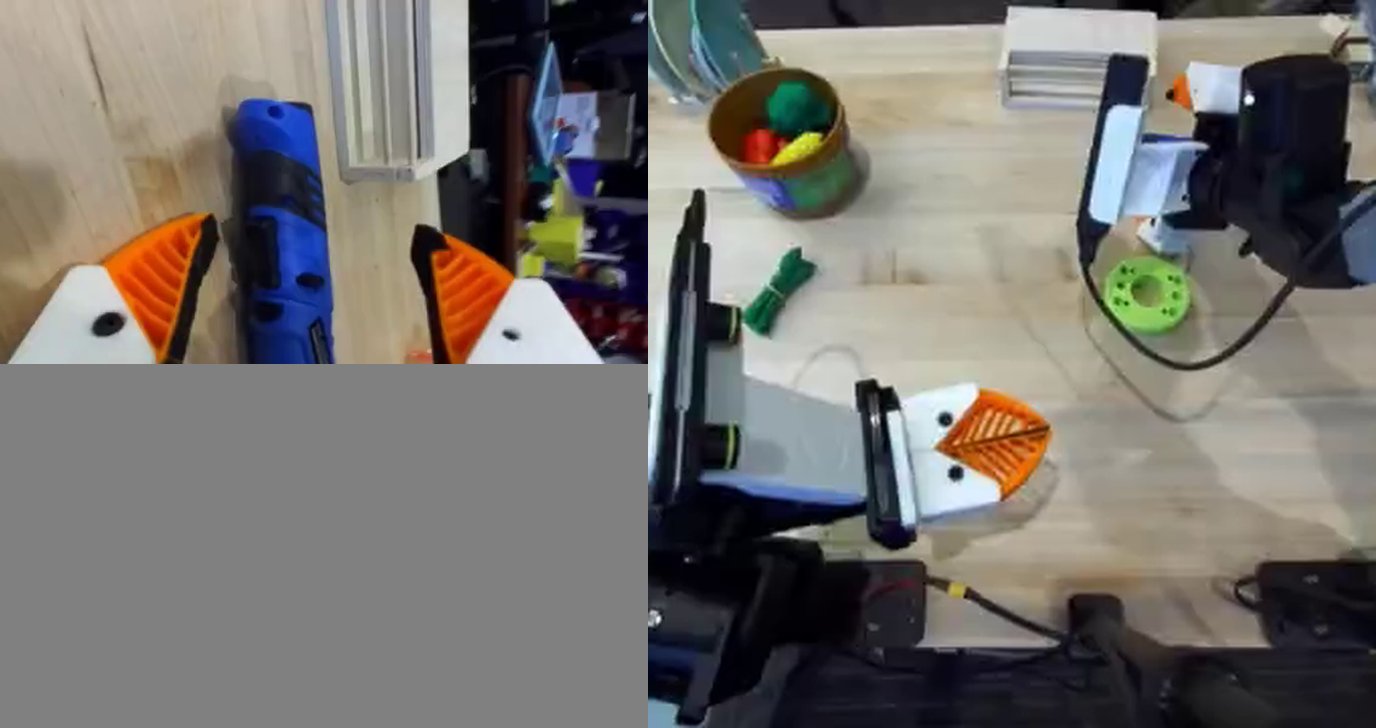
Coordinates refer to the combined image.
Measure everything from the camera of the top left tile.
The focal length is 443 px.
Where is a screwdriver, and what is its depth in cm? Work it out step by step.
Pixel: (279, 255)
Endpoints: (248, 271), (328, 263)
Size in pixels = √((328 - 248)² + (271 - 263)²) = 80 px
True size ≈ 4.0 cm
Depth = focal length × true size / size in pixels = 443 × 4.0 / 80 = 22.1 cm
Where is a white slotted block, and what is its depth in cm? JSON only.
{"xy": [380, 85], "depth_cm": 28.8}
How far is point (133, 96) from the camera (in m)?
0.177
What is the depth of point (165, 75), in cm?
18.7
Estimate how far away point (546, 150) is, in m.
1.240
